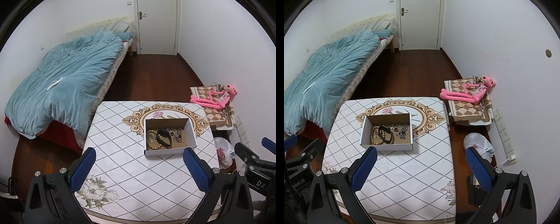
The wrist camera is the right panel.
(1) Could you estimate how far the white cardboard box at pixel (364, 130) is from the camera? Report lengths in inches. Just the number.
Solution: 13.8
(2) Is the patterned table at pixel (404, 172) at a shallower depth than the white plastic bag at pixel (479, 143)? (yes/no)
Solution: yes
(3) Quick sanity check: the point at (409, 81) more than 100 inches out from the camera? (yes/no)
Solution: no
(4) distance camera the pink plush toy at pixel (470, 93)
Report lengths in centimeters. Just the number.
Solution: 88.5
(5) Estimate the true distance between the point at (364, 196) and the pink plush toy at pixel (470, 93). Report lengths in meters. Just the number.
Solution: 1.035
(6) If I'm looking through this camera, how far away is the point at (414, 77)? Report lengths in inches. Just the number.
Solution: 54.6
